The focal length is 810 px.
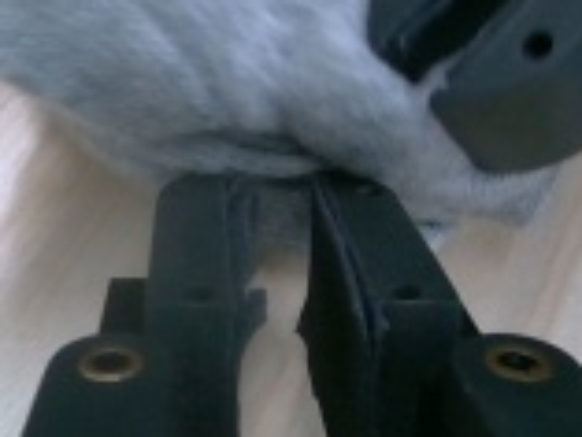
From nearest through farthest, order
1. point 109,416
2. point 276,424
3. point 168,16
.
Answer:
point 109,416
point 168,16
point 276,424

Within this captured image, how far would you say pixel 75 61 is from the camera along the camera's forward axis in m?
0.079

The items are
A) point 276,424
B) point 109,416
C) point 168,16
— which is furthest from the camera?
point 276,424

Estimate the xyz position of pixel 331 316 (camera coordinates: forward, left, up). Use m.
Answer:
(0.083, -0.004, -0.010)

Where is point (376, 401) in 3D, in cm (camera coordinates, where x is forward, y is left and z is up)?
(7.2, -0.7, -1.6)

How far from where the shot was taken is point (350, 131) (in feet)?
0.290

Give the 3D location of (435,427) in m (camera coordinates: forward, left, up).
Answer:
(0.073, -0.012, -0.018)

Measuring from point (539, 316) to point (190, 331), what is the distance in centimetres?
8.0

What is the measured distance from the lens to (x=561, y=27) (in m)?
0.082

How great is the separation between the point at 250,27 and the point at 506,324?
69mm

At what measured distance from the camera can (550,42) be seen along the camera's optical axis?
0.084m

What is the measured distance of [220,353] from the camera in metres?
0.068

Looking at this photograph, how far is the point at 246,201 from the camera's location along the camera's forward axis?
92 mm

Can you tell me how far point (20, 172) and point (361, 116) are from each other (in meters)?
0.053

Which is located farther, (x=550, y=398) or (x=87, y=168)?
(x=87, y=168)

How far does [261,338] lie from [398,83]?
42 mm

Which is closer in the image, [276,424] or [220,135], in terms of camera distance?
[220,135]

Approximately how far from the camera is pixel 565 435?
0.058 meters

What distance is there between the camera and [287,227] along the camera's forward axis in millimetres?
101

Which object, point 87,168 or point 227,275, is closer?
point 227,275

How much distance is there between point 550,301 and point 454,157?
0.048 metres

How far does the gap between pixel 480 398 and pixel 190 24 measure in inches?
1.76

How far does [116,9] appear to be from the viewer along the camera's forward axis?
0.253ft
